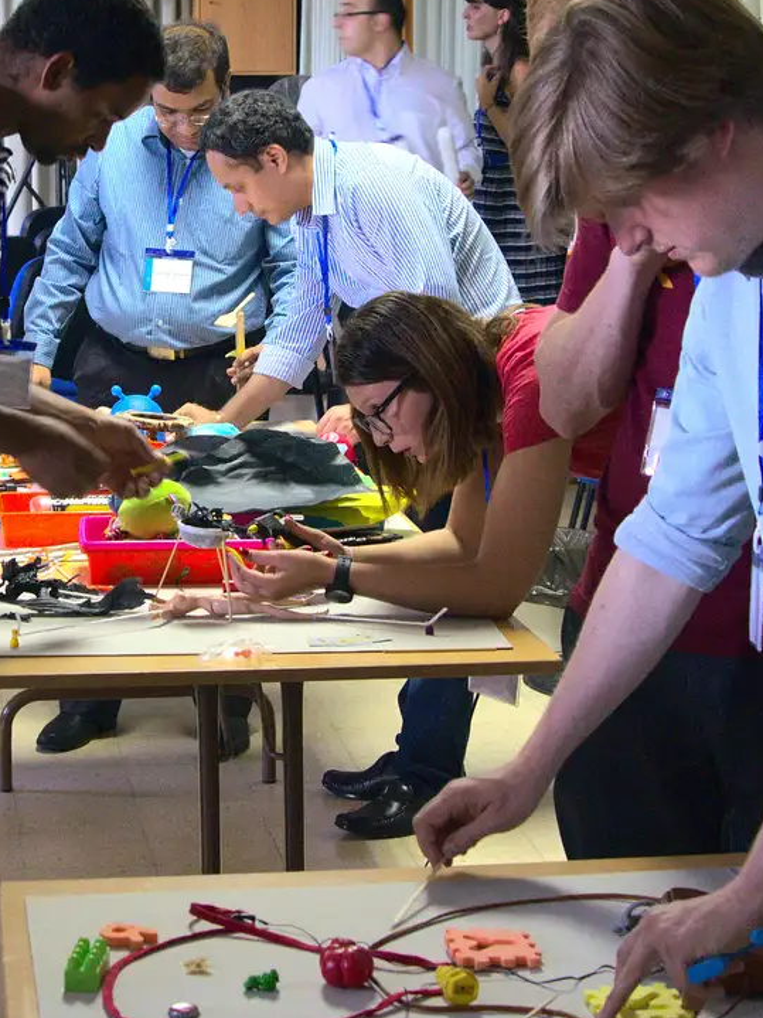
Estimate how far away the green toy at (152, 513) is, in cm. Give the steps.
Endpoints: (117, 507), (188, 507)
True span ≈ 10.9 cm
Apparent span = 188 - 117 = 71 px
Focal length ≈ 1950 px
Distance = focal length × true span / apparent span = 1950 × 10.9 / 71 = 299.4 cm
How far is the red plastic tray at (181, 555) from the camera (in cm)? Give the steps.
Endpoints: (78, 542), (263, 546)
True span ≈ 27.2 cm
Apparent span = √((263 - 78)² + (546 - 542)²) = 185 px
Distance = focal length × true span / apparent span = 1950 × 27.2 / 185 = 286.7 cm
